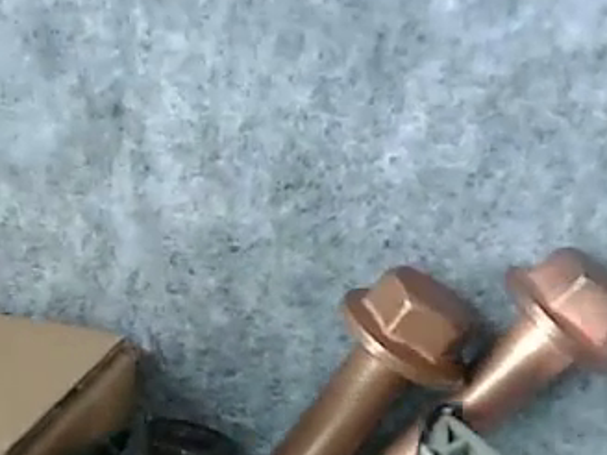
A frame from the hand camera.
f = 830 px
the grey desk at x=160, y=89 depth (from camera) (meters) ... 0.13
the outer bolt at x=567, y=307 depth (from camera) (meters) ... 0.12
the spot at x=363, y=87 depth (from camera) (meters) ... 0.13
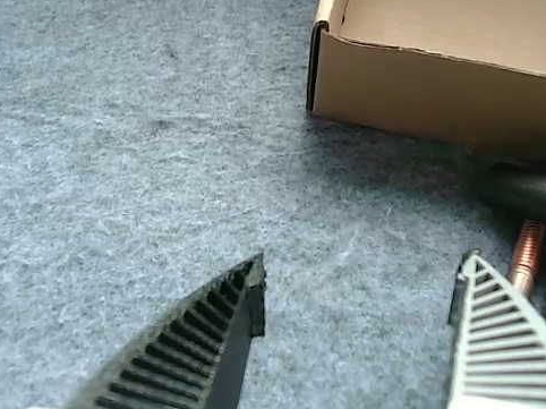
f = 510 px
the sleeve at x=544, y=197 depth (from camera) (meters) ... 0.17
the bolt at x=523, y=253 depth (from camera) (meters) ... 0.18
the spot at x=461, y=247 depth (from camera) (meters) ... 0.18
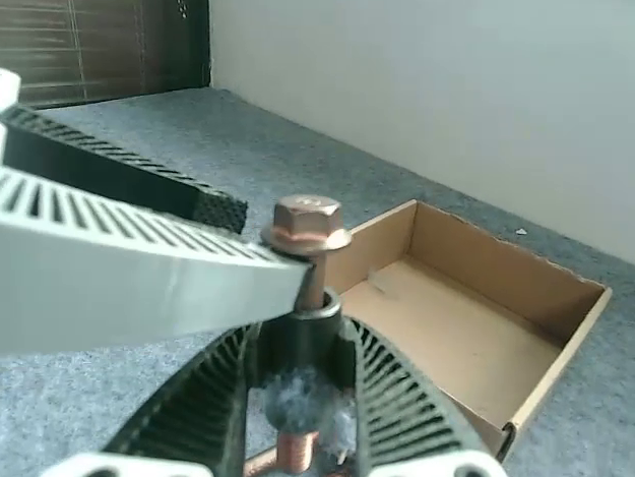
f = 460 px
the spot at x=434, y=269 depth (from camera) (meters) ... 0.38
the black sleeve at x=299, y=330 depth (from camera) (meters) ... 0.11
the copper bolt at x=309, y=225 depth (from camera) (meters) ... 0.10
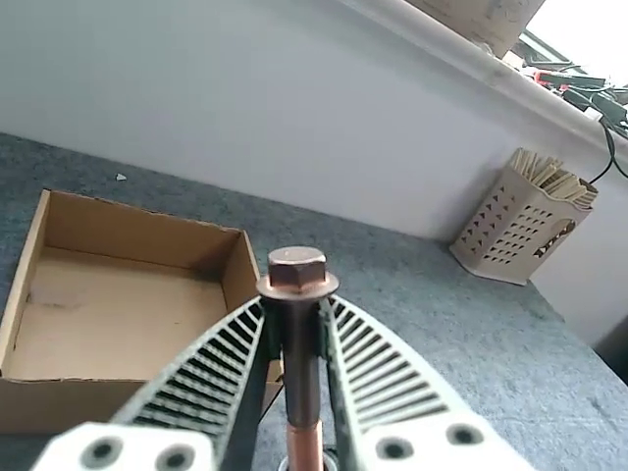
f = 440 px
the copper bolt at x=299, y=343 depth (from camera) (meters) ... 0.12
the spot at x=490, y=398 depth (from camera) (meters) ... 0.43
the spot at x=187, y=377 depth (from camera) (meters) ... 0.09
